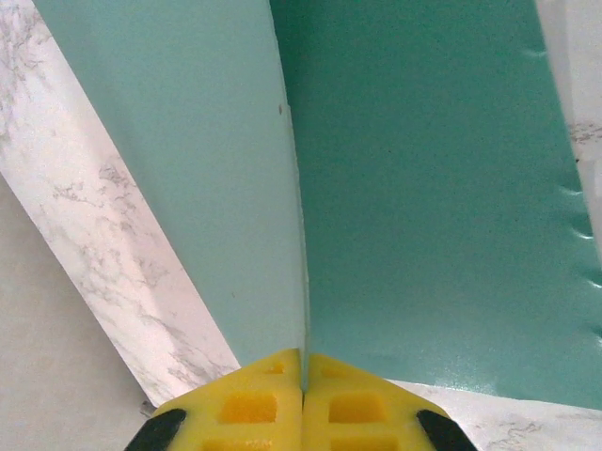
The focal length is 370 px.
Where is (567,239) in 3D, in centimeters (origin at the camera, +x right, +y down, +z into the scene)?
(9.8, 0.4, 13.4)

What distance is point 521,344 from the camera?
0.167 meters

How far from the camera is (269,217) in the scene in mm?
223

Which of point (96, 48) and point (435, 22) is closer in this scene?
point (435, 22)

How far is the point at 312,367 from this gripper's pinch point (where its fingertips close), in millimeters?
13

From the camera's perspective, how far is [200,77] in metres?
0.204

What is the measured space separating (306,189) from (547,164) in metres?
0.108

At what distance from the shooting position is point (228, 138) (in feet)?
0.700

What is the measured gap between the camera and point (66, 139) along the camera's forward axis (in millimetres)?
337

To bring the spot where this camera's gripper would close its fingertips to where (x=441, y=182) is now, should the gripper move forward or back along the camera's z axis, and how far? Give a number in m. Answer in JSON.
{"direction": "forward", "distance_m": 0.058}

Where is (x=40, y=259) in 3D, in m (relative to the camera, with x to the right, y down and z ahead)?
(-0.427, 0.051, 0.602)

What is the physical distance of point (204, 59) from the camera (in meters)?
0.196

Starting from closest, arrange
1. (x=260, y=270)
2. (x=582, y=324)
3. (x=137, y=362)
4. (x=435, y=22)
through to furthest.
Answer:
(x=435, y=22) < (x=582, y=324) < (x=260, y=270) < (x=137, y=362)

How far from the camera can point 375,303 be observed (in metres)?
0.205

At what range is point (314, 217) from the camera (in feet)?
0.660

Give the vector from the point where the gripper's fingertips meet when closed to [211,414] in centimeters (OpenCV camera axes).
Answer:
(-1.6, -0.4, -3.0)

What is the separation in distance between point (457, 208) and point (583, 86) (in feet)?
0.190

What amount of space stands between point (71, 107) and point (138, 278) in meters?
0.179

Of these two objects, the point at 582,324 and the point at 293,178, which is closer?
the point at 582,324

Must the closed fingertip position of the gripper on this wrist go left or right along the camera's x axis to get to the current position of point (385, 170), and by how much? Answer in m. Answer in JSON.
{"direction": "right", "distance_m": 0.037}

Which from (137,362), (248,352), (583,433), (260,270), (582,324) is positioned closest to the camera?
(582,324)

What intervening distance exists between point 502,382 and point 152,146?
0.259 meters

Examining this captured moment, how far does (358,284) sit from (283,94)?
10.7 centimetres

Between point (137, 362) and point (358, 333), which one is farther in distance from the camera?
point (137, 362)

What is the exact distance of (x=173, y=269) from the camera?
33.4 cm

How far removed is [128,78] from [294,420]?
252 millimetres

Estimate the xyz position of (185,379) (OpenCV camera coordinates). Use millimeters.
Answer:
(-144, 189, 461)
